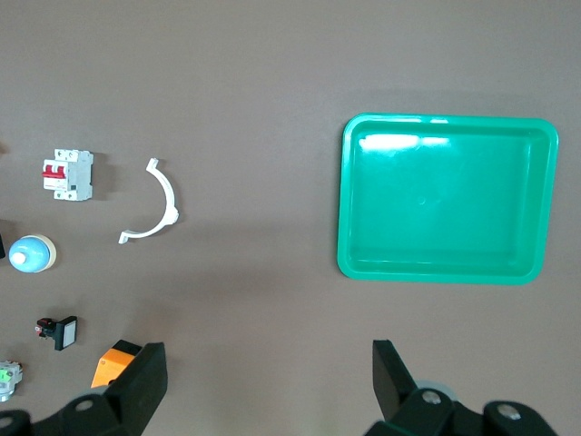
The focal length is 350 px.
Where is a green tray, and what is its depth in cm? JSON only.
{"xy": [391, 142], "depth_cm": 57.0}
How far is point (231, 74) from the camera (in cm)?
56.1
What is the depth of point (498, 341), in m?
0.616
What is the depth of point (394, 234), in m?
0.592
